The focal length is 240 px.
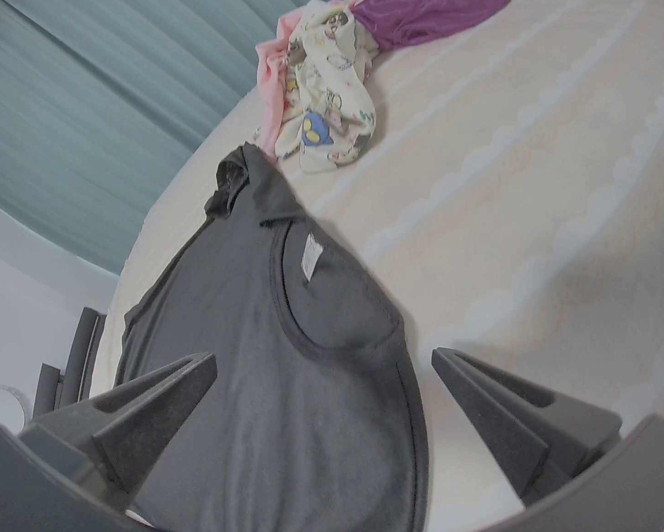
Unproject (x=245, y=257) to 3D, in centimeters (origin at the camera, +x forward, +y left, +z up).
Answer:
(24.1, 9.1, 0.7)

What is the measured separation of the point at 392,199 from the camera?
16.7 cm

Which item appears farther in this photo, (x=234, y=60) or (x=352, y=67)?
(x=234, y=60)

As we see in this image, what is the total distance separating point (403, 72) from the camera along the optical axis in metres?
0.227

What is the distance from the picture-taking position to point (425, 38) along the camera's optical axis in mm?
223

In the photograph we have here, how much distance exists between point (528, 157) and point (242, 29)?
1.585 meters

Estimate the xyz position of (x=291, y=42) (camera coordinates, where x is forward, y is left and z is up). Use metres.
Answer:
(0.219, 0.048, 0.280)

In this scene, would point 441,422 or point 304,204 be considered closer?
point 441,422

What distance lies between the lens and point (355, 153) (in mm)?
200

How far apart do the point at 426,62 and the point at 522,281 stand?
27.0 centimetres

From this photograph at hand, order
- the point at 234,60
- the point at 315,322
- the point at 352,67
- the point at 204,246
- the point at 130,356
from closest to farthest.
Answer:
the point at 315,322
the point at 352,67
the point at 204,246
the point at 130,356
the point at 234,60

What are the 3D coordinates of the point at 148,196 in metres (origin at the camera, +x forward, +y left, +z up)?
(1.499, 1.444, 0.508)

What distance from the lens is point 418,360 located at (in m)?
0.117

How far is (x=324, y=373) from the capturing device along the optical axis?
143mm

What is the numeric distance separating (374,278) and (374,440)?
0.304 ft

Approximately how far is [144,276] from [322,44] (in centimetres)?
70.0

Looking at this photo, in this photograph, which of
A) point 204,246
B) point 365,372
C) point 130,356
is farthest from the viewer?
point 130,356

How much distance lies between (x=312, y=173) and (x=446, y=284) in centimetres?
18.1

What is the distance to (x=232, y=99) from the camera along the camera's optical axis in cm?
118.6

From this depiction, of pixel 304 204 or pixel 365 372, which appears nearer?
pixel 365 372

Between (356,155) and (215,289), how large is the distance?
212 mm

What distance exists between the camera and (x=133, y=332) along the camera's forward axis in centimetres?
40.5

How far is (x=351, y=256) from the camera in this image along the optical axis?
163 millimetres
